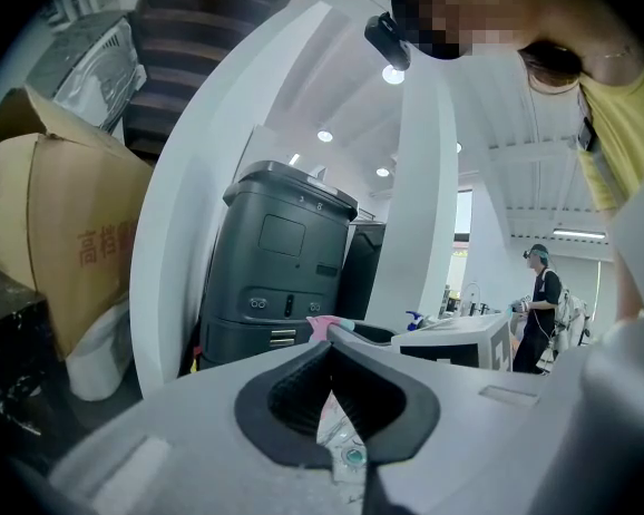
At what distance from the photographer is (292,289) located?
619 mm

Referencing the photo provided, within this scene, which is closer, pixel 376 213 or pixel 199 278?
pixel 199 278

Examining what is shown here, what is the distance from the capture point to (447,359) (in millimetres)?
77

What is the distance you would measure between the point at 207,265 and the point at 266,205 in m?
1.114

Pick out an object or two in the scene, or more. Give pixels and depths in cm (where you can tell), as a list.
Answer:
- pink plastic spray bottle (315,329)
- tall dark grey machine (280,270): 59.1 cm
- person (544,308)

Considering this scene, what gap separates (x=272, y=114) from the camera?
463.0cm

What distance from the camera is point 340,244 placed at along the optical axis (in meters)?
0.744

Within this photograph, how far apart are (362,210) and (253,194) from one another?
6950mm

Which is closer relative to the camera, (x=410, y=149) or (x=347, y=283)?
(x=410, y=149)

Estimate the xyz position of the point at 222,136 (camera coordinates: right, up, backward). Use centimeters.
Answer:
(-39.9, 48.4, -53.6)

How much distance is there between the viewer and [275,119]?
4.753 meters

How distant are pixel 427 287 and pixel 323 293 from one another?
1.337ft

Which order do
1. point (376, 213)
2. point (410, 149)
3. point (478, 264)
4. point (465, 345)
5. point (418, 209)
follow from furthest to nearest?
point (376, 213), point (478, 264), point (410, 149), point (418, 209), point (465, 345)

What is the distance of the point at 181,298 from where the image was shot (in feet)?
1.879

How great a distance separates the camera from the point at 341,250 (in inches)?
29.81

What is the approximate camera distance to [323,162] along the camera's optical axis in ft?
19.258

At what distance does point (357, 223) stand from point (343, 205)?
40.3 centimetres

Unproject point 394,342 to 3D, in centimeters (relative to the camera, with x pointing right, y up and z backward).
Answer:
(5.1, -6.0, -10.5)
